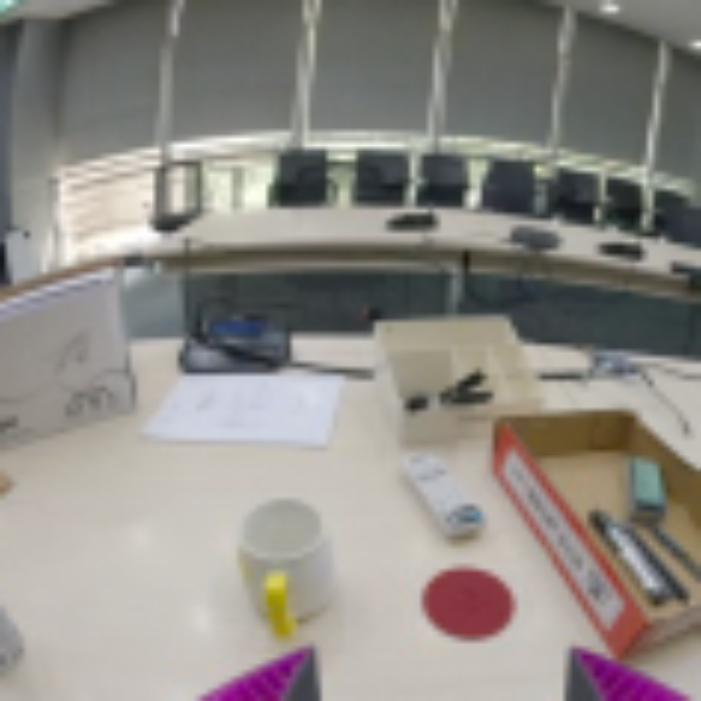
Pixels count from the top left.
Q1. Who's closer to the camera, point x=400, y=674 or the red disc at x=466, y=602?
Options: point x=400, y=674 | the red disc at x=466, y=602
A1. point x=400, y=674

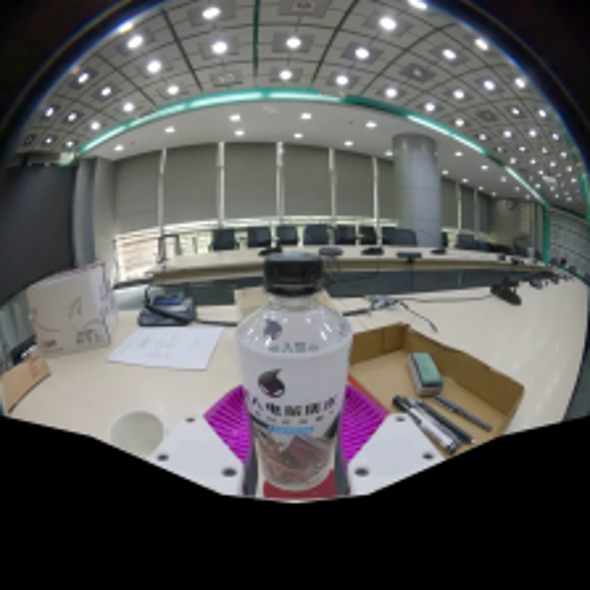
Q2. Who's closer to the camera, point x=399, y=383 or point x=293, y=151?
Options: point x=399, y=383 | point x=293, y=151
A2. point x=399, y=383

